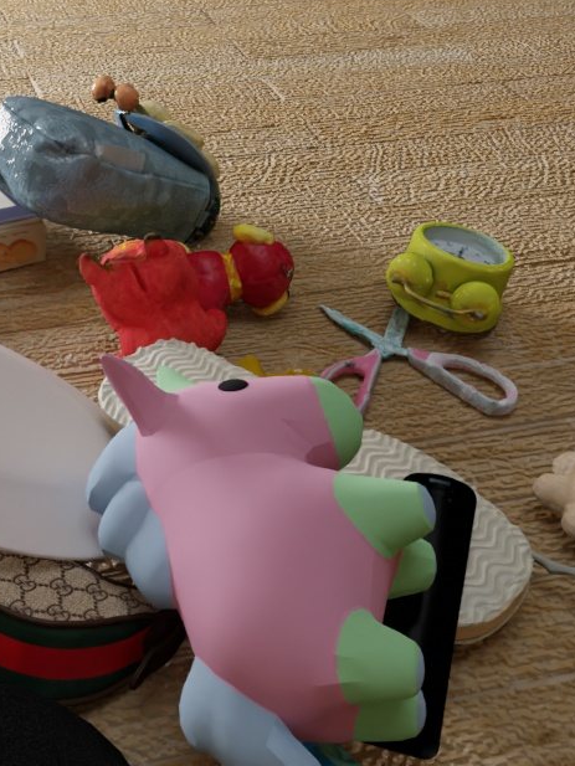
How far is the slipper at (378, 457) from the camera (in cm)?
64.8
